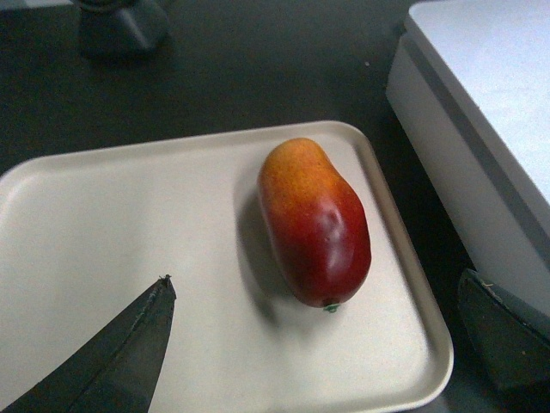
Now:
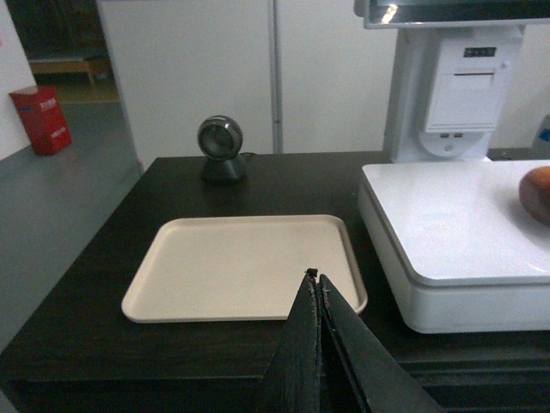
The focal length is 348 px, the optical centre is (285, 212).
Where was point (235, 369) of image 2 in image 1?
out of view
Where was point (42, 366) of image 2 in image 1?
out of view
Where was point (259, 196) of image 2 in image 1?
[195, 83]
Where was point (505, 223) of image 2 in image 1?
out of view
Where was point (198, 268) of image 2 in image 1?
[80, 283]
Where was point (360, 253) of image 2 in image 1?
[410, 210]
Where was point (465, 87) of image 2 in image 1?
out of view
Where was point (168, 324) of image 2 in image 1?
out of view
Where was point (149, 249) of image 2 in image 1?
out of view
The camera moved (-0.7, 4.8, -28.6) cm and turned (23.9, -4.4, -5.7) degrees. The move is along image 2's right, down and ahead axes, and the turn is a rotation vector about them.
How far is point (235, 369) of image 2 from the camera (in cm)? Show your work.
In image 1: out of view, so can't triangulate
Estimated depth ≈ 35.4 cm
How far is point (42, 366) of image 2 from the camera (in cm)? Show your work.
In image 1: out of view, so can't triangulate
Estimated depth ≈ 36.2 cm
